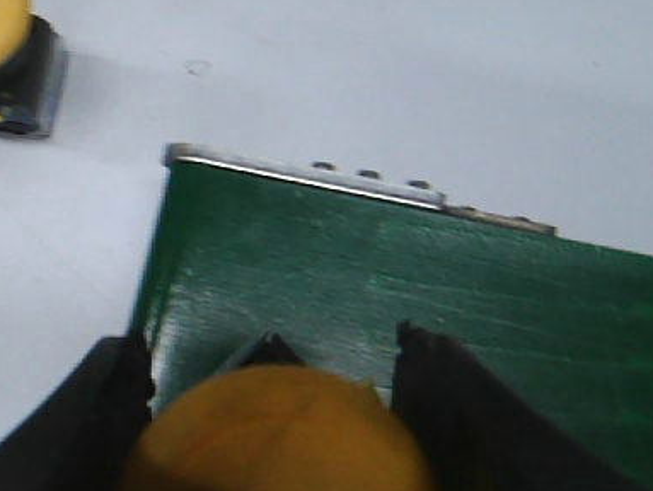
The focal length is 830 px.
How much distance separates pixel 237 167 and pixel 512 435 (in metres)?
0.15

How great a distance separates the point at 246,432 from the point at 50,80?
0.22 meters

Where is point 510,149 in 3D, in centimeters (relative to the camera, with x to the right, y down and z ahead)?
(6.9, -3.6, 31.7)

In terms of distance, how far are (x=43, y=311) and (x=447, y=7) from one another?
0.19m

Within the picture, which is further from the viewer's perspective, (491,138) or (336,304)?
(491,138)

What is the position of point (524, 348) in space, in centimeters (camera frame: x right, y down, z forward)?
(5.4, 2.8, 23.5)

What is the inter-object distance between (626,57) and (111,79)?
19.6 cm

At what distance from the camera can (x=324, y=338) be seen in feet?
0.76

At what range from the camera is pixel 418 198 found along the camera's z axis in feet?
0.78

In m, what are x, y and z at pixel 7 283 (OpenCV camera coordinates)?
(-0.112, 0.014, 0.289)

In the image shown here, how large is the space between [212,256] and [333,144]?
0.10 metres

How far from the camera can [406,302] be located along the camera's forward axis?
23.4cm

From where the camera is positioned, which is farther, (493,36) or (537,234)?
(493,36)

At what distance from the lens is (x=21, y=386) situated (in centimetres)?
28.4

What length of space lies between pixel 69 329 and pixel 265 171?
4.11 inches

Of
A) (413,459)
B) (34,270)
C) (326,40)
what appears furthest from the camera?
(326,40)

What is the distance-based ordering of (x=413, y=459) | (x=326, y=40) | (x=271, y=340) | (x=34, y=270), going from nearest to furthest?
(x=413, y=459) → (x=271, y=340) → (x=34, y=270) → (x=326, y=40)

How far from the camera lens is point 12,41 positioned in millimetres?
230

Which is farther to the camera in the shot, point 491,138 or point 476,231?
point 491,138

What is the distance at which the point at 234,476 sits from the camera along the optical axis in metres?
0.10

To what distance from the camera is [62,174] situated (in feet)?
0.98

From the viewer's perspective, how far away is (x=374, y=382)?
0.23 meters

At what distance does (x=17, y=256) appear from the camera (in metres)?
0.29
